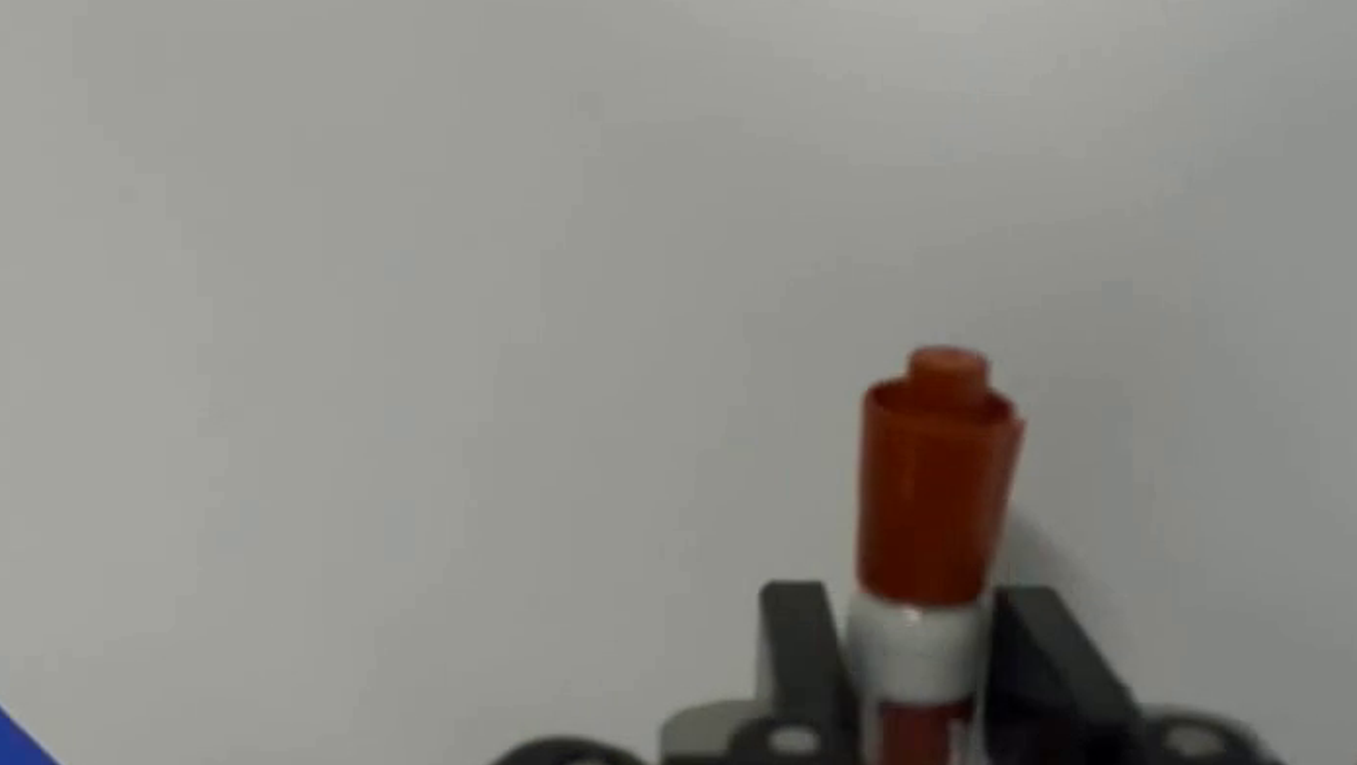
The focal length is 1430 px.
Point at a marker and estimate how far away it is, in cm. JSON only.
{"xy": [940, 430], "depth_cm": 15.7}
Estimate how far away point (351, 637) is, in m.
0.22
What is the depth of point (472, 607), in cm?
21.7
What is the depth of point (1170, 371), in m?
0.19
